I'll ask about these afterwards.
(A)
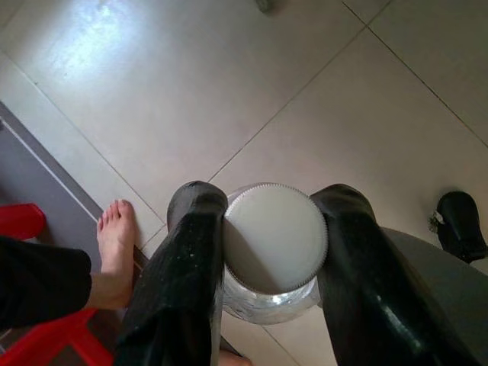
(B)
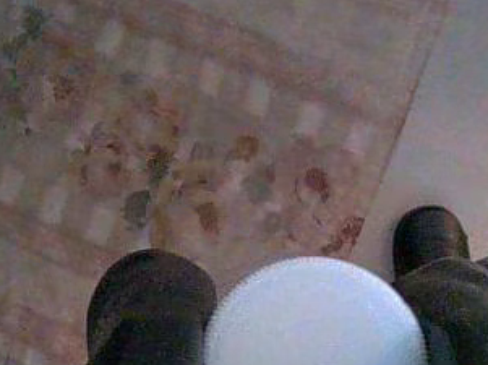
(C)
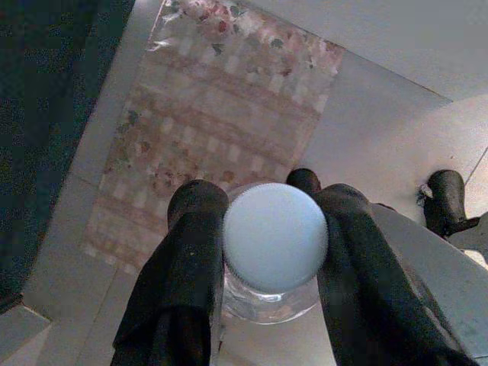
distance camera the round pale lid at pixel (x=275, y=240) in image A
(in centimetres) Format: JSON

{"answer_cm": 7.6}

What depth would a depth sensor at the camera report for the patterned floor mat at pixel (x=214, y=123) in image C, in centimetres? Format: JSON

{"answer_cm": 65.4}

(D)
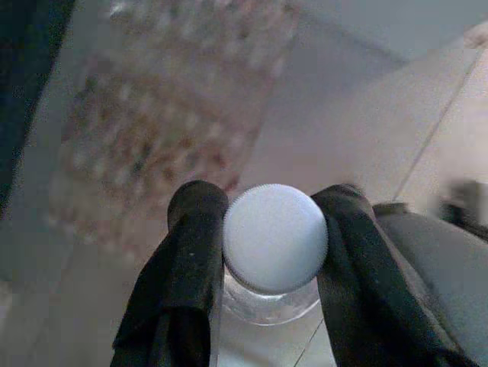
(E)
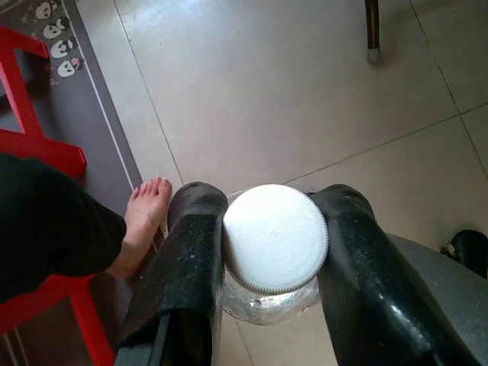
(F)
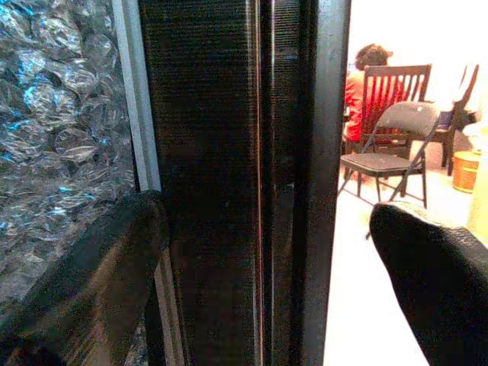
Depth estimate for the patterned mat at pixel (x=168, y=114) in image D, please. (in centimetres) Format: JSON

{"answer_cm": 65.5}

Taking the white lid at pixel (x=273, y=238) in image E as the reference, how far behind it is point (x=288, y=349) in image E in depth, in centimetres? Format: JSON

{"answer_cm": 55.6}

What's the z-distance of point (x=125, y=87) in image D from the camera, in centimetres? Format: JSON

{"answer_cm": 65.6}

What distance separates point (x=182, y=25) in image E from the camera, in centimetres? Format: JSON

{"answer_cm": 69.3}

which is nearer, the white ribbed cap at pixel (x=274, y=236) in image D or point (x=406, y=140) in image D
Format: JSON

{"answer": "white ribbed cap at pixel (x=274, y=236) in image D"}

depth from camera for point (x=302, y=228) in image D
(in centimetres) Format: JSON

{"answer_cm": 7.9}

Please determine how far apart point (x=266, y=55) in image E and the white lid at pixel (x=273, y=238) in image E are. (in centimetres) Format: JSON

{"answer_cm": 65.2}

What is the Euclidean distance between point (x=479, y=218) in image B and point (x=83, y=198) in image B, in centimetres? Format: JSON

{"answer_cm": 38.6}

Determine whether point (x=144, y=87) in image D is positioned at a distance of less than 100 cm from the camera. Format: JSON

{"answer": true}

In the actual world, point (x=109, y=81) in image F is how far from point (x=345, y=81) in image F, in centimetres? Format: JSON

{"answer_cm": 6.6}

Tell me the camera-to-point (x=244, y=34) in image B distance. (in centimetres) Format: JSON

{"answer_cm": 64.3}

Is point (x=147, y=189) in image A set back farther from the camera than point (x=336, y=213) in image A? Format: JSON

{"answer": true}

